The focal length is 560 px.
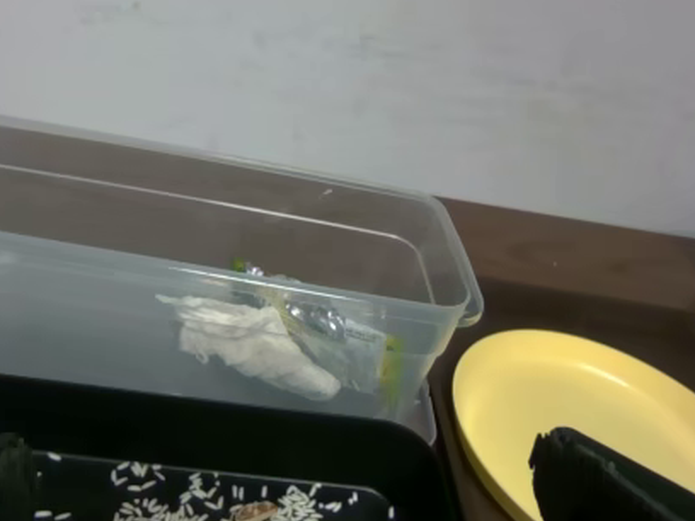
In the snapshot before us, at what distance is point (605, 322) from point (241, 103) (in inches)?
15.49

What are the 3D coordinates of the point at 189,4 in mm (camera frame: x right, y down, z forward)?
(-149, -243, 509)

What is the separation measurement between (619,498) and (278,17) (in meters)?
0.53

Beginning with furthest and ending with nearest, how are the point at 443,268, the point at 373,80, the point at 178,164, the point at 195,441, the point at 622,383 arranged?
the point at 373,80, the point at 622,383, the point at 178,164, the point at 443,268, the point at 195,441

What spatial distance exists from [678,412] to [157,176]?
0.37 meters

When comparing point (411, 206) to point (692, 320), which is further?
point (692, 320)

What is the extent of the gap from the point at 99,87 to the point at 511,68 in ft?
1.36

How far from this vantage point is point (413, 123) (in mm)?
590

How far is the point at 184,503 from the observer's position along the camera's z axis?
0.25 m

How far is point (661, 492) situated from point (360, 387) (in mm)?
228

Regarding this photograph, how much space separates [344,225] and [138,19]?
320 millimetres

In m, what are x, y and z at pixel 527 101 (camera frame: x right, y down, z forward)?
(0.180, -0.162, 0.588)

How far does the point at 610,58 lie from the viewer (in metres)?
0.57

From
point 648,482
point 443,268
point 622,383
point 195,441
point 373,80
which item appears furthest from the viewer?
point 373,80

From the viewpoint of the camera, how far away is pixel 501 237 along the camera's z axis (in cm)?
58.2

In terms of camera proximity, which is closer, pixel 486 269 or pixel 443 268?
pixel 443 268

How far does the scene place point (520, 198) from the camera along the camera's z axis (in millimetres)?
648

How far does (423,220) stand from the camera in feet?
1.16

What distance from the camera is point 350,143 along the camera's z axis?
1.952 ft

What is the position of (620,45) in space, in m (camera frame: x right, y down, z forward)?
(0.261, -0.208, 0.567)

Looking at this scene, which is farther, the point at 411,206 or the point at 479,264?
the point at 479,264

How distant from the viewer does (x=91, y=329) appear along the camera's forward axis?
263mm

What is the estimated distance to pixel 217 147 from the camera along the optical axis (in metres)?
0.58
